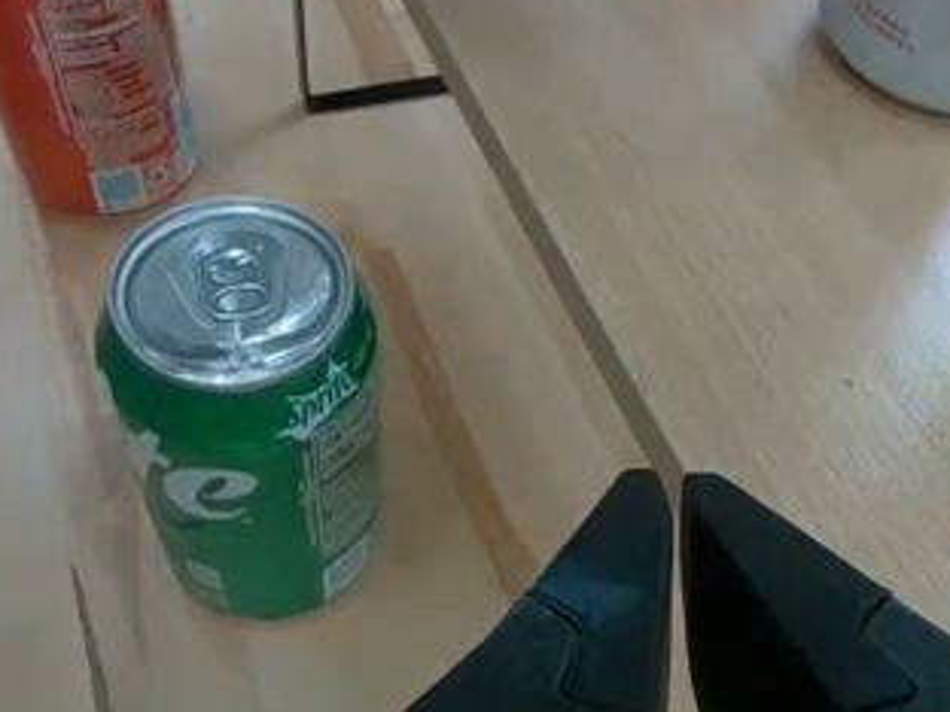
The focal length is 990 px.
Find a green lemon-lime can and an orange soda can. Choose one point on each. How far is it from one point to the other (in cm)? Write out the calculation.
Green lemon-lime can: at (242, 409), depth ≈ 21.1 cm
Orange soda can: at (65, 22), depth ≈ 30.4 cm
Offset in the image plane ≈ 14.4 cm
Depth offset = 30.4 - 21.1 = 9.3 cm
Total distance = √(offset in the image plane² + depth offset²) = √(14.4² + 9.3²) = 17.1 cm
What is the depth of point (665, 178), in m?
0.23
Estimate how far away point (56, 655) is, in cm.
28.2
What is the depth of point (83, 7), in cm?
30.4
